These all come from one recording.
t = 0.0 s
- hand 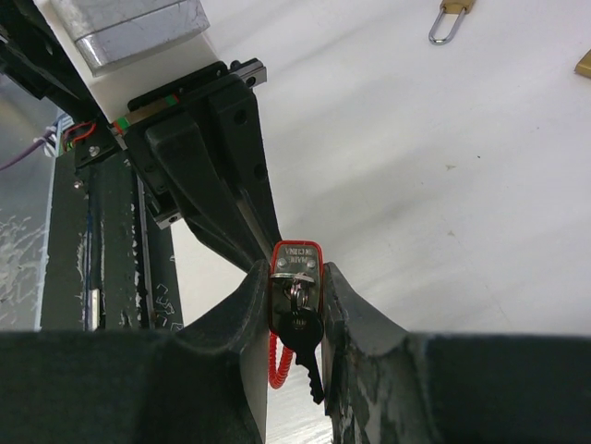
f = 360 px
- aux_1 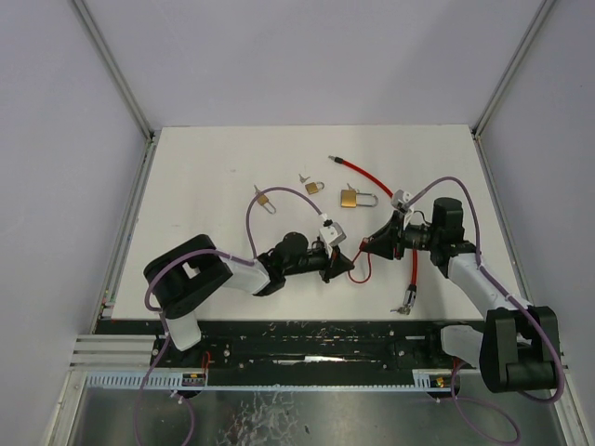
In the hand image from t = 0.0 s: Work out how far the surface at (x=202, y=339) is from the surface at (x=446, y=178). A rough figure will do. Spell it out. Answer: two hundred seventy-four millimetres
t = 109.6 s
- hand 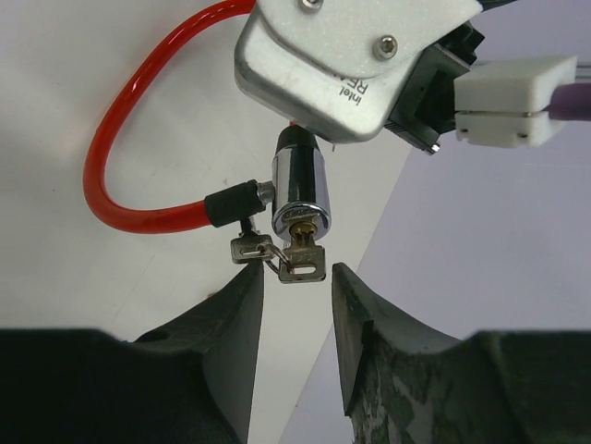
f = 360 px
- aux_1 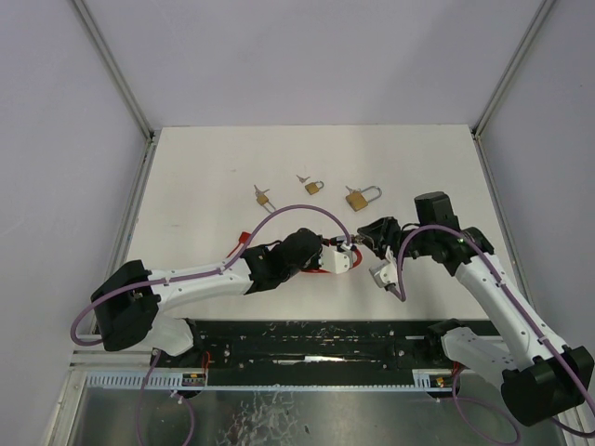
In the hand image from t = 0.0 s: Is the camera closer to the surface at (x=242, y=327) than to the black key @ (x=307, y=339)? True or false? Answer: true
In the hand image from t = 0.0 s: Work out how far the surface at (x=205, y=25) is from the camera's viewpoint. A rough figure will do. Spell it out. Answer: one hundred twenty-one millimetres
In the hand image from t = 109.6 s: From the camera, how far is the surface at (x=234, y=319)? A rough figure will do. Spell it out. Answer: eighty-seven millimetres
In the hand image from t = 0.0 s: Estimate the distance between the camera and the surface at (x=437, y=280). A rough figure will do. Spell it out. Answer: two hundred sixty-five millimetres
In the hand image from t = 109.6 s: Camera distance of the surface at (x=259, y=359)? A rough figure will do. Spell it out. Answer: five hundred twenty millimetres
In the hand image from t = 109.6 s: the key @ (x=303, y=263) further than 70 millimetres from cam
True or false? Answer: true
